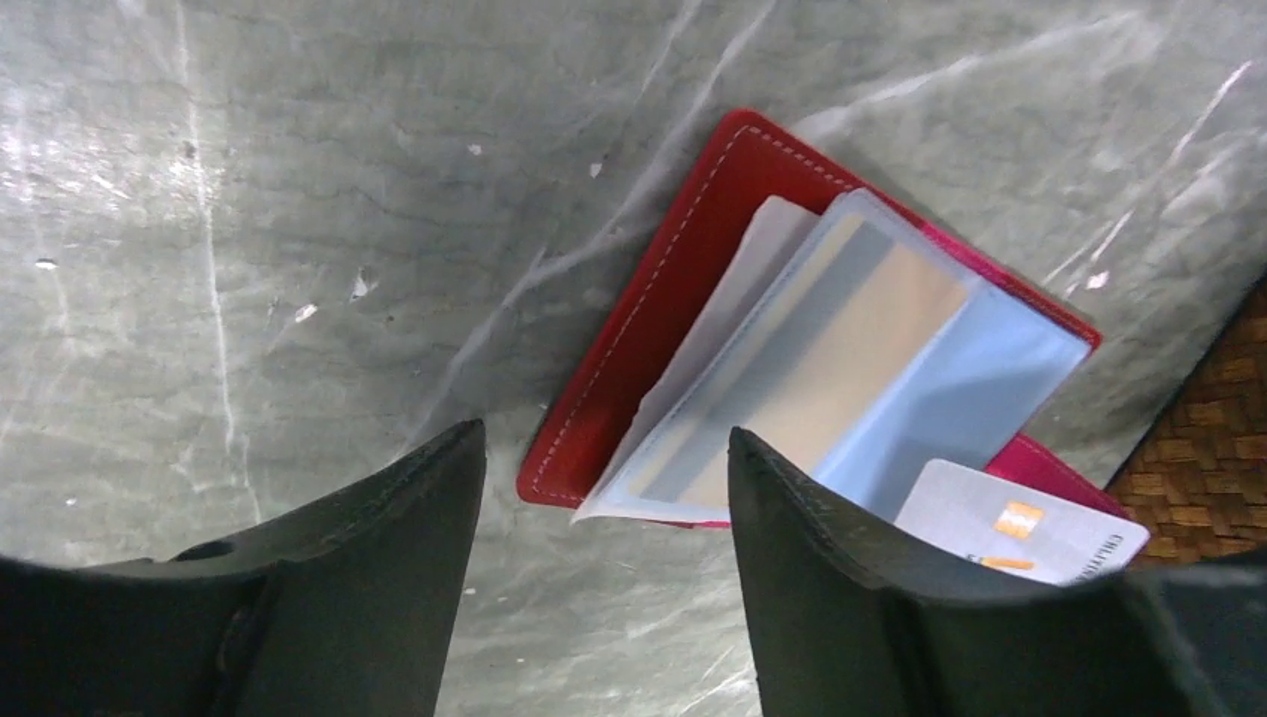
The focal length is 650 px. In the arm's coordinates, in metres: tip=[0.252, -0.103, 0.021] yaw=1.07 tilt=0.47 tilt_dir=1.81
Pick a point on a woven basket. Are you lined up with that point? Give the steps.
Woven basket: pixel (1190, 484)
Going straight down, the gripper lands at: (591, 411)
Offset right in the image ≈ 0.232 m
Offset up in the image ≈ -0.078 m
Image right, in the arm's axes = (cos(yaw), sin(yaw)) = (cos(1.07), sin(1.07)) = (0.480, 0.877)
Image up, in the arm's axes = (-sin(yaw), cos(yaw)) = (-0.877, 0.480)
Move = offset right · image right + offset up · image up = 0.232 · (0.480, 0.877) + (-0.078) · (-0.877, 0.480) = (0.180, 0.166) m
Target = tip + move = (0.252, -0.103) + (0.180, 0.166) = (0.432, 0.063) m
Distance to move = √(0.180² + 0.166²) = 0.245 m
Lined up (within 0.02 m)? 0.245 ≥ 0.02, so no
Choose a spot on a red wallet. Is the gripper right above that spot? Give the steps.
Red wallet: pixel (758, 163)
Going straight down, the gripper lands at: (591, 411)
Offset right in the image ≈ 0.037 m
Offset up in the image ≈ 0.057 m
Image right, in the arm's axes = (cos(yaw), sin(yaw)) = (cos(1.07), sin(1.07)) = (0.480, 0.877)
Image up, in the arm's axes = (-sin(yaw), cos(yaw)) = (-0.877, 0.480)
Move = offset right · image right + offset up · image up = 0.037 · (0.480, 0.877) + 0.057 · (-0.877, 0.480) = (-0.032, 0.060) m
Target = tip + move = (0.252, -0.103) + (-0.032, 0.060) = (0.220, -0.043) m
Distance to move = √((-0.032)² + 0.060²) = 0.068 m
Lined up (within 0.02 m)? 0.068 ≥ 0.02, so no
